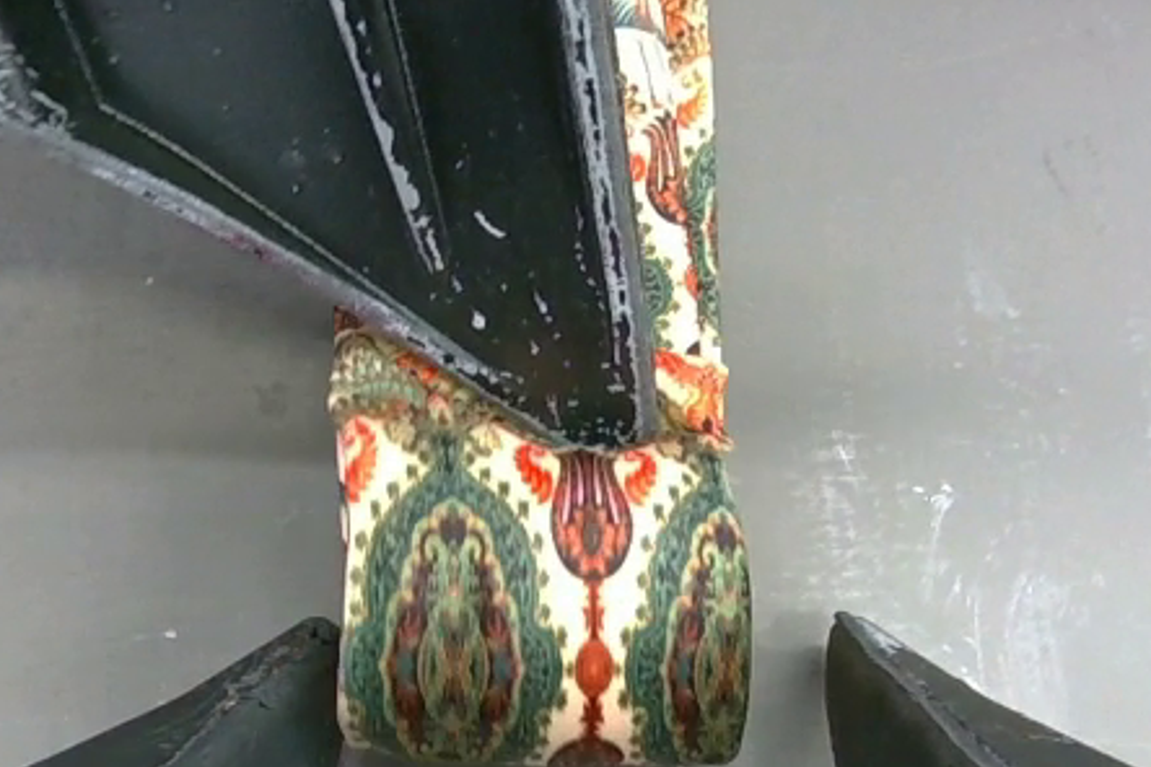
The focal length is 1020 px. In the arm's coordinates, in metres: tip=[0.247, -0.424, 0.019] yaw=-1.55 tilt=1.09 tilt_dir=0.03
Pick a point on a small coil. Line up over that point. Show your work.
Small coil: pixel (545, 605)
Spot straight below the gripper: (582, 644)
Gap right in the picture ≈ -0.003 m
Gap up in the picture ≈ 0.003 m
Picture right, in the arm's axes = (cos(yaw), sin(yaw)) = (cos(-1.55), sin(-1.55)) = (0.021, -1.000)
Picture up, in the arm's axes = (-sin(yaw), cos(yaw)) = (1.000, 0.021)
Move = gap right × picture right + gap up × picture up = -0.003 × (0.021, -1.000) + 0.003 × (1.000, 0.021) = (0.003, 0.003) m
Target = tip + move = (0.247, -0.424) + (0.003, 0.003) = (0.250, -0.421) m
Length of the move = √(0.003² + 0.003²) = 0.004 m
Lined up before moving (within 0.02 m)? 0.004 < 0.02, so yes
